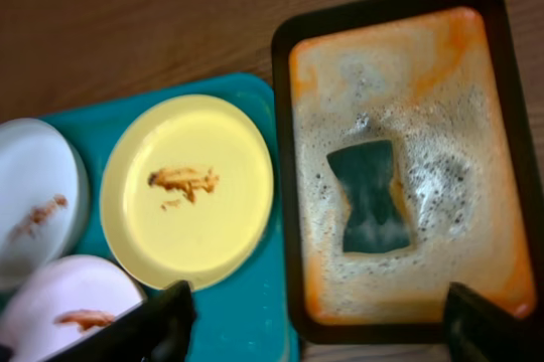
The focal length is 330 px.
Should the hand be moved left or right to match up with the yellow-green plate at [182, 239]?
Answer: left
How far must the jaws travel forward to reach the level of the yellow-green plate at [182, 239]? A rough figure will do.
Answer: around 19 centimetres
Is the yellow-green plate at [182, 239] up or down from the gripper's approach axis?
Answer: down
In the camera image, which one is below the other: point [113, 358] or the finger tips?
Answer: point [113, 358]
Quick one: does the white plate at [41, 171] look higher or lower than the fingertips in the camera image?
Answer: higher
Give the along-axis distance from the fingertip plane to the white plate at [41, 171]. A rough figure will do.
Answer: around 27 centimetres
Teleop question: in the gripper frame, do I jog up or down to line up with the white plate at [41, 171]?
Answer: down
